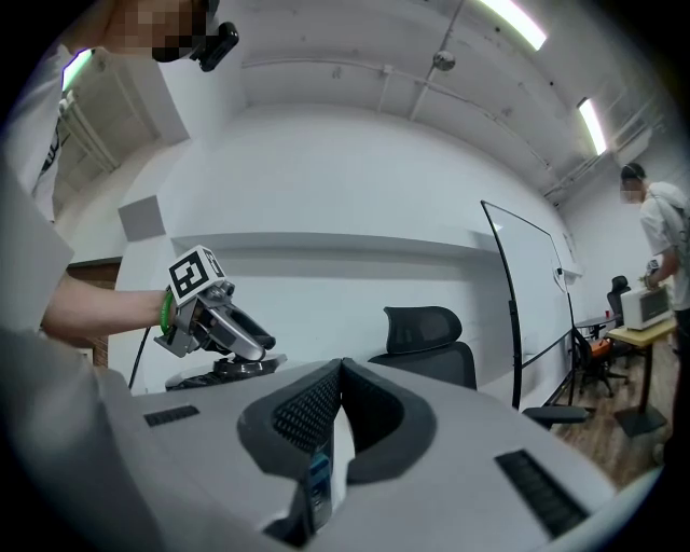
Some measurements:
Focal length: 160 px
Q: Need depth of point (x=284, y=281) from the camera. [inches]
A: Around 28.9 in.
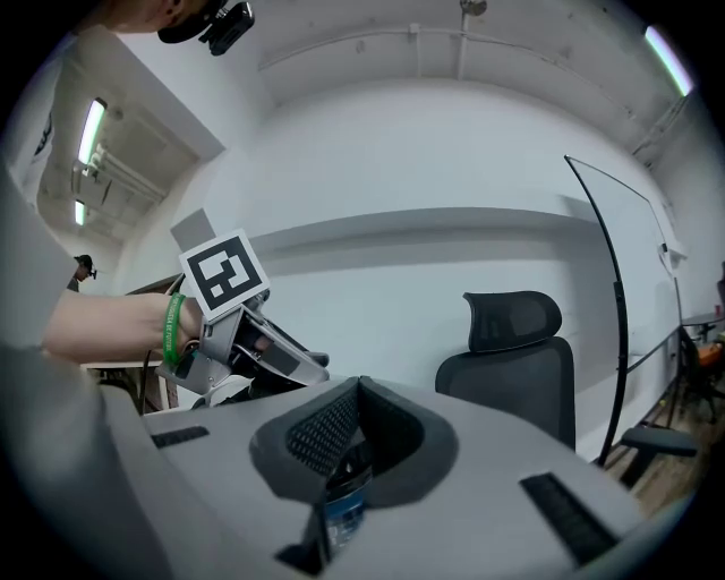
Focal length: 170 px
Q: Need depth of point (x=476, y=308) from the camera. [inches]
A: Around 13.7 in.
